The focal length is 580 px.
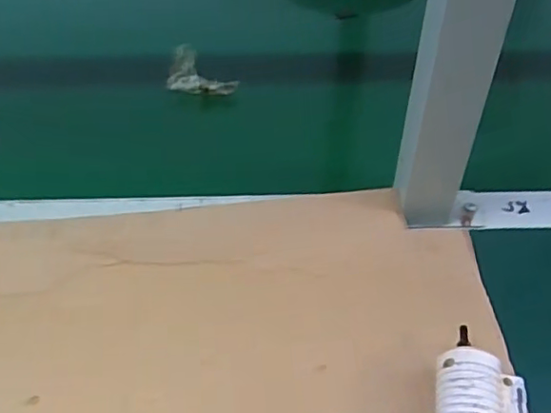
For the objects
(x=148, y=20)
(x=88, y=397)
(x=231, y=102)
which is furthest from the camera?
(x=231, y=102)

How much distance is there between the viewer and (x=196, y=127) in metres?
0.94

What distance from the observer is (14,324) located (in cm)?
39.6

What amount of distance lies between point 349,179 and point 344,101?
0.14 meters

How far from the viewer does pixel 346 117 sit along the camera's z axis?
0.94 meters

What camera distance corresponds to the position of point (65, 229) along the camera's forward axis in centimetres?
44.9

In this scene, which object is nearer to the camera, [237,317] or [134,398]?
[134,398]

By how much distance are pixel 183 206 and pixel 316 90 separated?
525 millimetres

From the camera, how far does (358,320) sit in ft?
1.31

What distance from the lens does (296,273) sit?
42.1 cm

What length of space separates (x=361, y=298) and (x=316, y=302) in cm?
3.2

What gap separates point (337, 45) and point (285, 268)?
21.66 inches

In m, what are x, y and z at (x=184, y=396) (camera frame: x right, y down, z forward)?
(-0.056, 0.117, 0.361)

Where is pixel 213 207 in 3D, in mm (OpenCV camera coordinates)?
(-48, 1, 455)

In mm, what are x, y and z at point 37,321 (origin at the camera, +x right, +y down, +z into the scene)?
(-160, 77, 396)

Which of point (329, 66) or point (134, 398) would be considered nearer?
point (134, 398)

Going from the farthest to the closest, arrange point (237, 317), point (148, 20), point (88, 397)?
1. point (148, 20)
2. point (237, 317)
3. point (88, 397)

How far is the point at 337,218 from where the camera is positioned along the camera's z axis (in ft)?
1.49

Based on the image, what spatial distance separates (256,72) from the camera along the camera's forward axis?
0.92 meters

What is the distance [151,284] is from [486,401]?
0.23 meters

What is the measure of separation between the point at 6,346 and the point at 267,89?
636mm

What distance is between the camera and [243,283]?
1.361ft

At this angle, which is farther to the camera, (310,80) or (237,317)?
(310,80)
